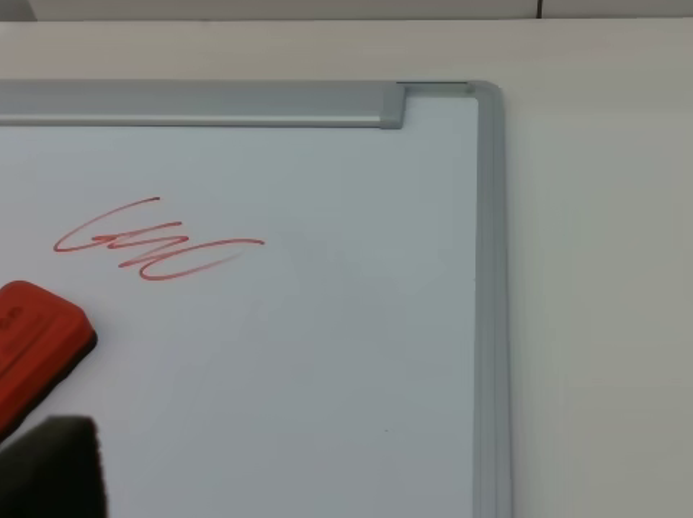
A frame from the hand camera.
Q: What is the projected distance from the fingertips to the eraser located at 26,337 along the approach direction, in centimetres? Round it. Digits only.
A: 28
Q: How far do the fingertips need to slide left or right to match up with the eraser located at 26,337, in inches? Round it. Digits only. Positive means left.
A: 7
